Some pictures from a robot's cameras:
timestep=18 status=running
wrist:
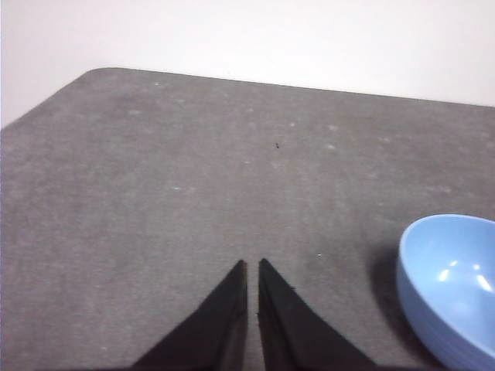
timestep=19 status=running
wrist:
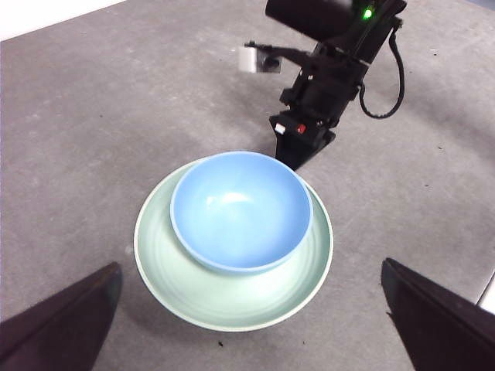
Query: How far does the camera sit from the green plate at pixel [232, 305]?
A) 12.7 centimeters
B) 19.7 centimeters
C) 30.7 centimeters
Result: C
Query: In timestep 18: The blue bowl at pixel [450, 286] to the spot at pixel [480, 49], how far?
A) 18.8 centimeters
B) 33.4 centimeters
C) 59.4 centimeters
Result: C
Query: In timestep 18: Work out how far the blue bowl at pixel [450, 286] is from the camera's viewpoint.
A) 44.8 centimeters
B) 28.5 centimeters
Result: B
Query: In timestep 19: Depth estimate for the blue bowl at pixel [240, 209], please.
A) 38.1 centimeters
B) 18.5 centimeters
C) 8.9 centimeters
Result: A
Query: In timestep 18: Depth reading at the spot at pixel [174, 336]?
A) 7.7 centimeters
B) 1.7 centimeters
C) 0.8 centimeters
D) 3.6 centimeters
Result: A
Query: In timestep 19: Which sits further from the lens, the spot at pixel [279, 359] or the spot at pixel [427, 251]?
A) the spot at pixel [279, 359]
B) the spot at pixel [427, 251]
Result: B
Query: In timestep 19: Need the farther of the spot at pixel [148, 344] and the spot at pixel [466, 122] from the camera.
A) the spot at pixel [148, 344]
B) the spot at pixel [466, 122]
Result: B
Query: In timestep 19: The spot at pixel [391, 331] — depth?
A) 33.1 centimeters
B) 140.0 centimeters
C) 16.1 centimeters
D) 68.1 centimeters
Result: A
